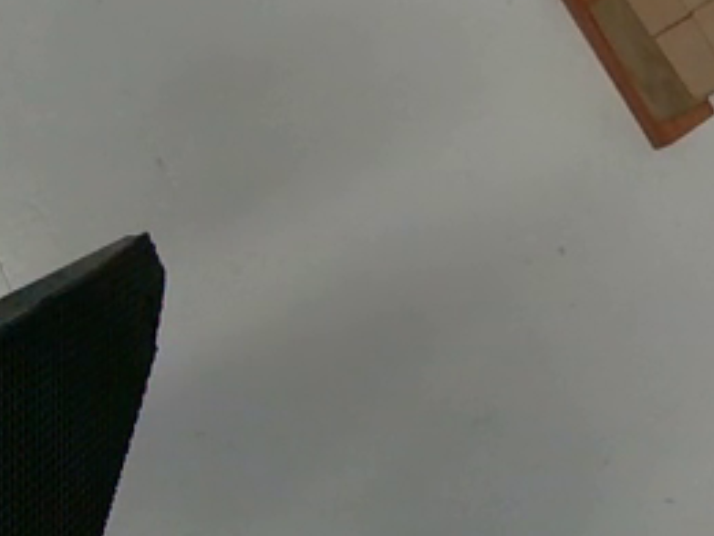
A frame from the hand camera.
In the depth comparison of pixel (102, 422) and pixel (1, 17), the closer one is pixel (102, 422).
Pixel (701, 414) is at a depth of 45.4 centimeters.
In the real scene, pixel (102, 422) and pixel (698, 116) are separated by 37.2 centimeters, point to point.
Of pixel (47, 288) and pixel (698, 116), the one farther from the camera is pixel (698, 116).
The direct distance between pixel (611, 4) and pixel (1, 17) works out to 23.6 centimeters.
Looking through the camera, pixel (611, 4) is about 42.8 centimeters away.
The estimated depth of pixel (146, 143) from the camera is 40.6 centimeters.
